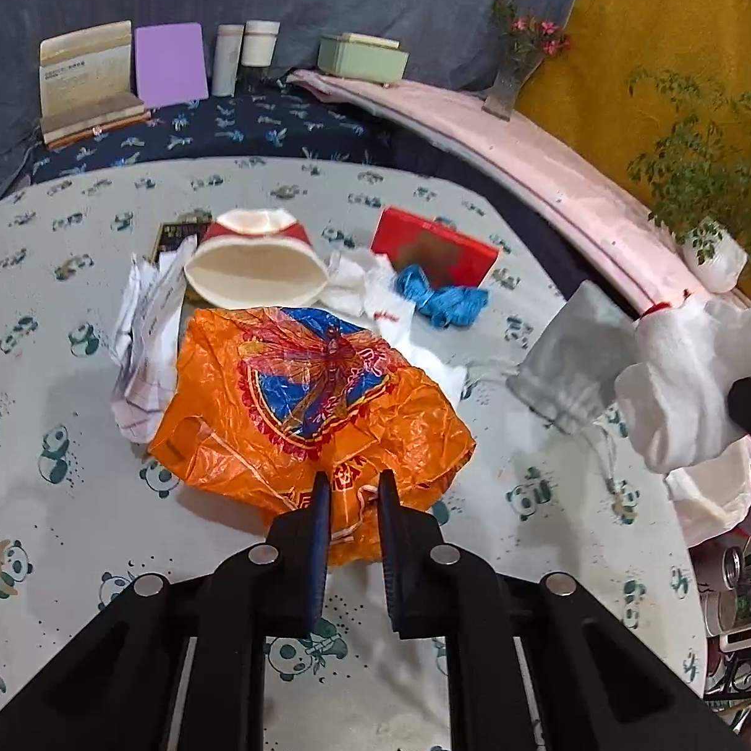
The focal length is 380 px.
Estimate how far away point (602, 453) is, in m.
0.234
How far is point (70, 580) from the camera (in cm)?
12.4
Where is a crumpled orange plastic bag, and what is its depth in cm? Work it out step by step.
Pixel: (309, 414)
Opposite edges: (261, 514), (362, 329)
Size in pixels = sqrt((362 - 261)^2 + (514 - 329)^2) = 211 px
Actual size ≈ 7.9 cm
Distance = focal length * actual size / size in pixels = 380 * 7.9 / 211 = 14.2 cm
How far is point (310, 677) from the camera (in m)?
0.128
